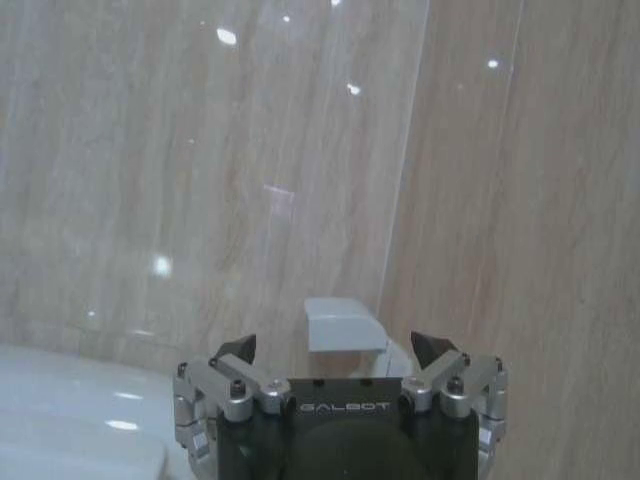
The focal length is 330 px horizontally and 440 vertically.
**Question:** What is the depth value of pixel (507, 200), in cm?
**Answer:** It's about 35.0 cm away.

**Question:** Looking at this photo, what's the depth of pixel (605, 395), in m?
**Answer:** I'd say 0.216 m.

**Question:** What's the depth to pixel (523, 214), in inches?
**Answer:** 12.7 in from the camera.

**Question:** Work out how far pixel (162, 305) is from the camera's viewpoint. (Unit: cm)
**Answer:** I'd say 59.2 cm.

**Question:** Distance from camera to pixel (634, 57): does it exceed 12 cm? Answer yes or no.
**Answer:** Yes

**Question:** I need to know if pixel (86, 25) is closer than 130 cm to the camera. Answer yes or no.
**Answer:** Yes

